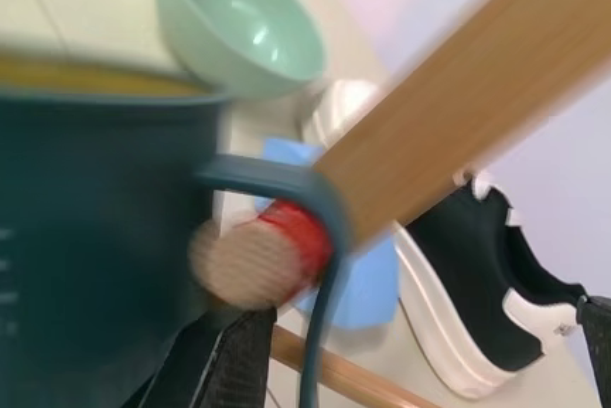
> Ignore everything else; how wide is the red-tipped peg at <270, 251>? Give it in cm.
1.5 centimeters
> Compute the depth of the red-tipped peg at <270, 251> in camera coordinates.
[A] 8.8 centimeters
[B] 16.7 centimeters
[A]
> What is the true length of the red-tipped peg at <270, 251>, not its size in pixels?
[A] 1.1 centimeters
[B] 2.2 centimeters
[B]
